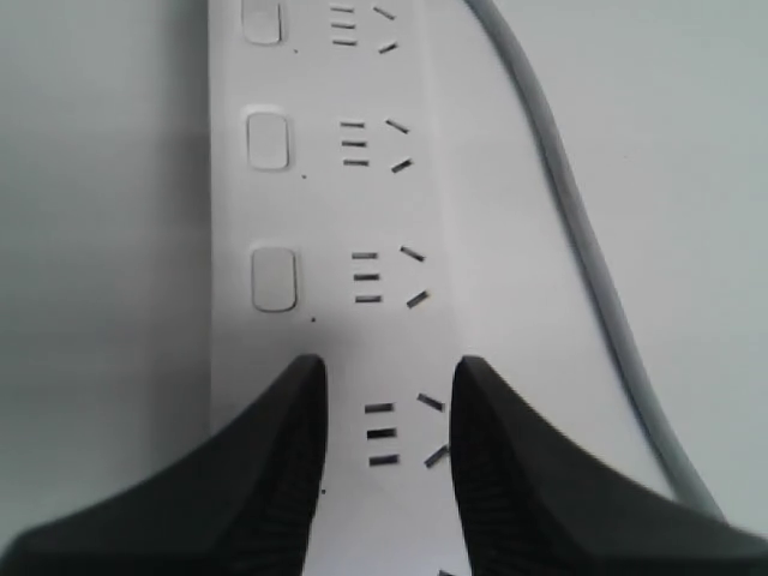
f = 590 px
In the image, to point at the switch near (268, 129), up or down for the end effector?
up
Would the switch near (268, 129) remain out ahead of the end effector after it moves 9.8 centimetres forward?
No
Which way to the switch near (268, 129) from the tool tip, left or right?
left
